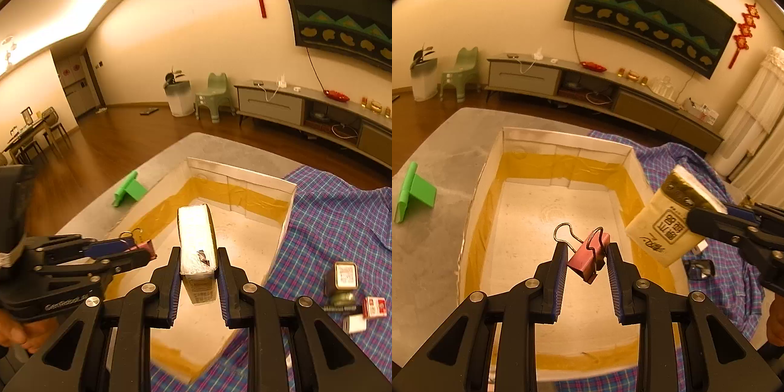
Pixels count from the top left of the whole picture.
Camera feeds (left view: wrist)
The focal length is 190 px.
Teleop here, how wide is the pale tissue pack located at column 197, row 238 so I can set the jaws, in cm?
2.2cm
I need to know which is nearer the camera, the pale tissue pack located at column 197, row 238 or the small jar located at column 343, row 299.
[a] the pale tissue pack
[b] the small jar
[a] the pale tissue pack
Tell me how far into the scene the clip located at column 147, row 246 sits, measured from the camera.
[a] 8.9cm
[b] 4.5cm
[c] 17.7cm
[c] 17.7cm
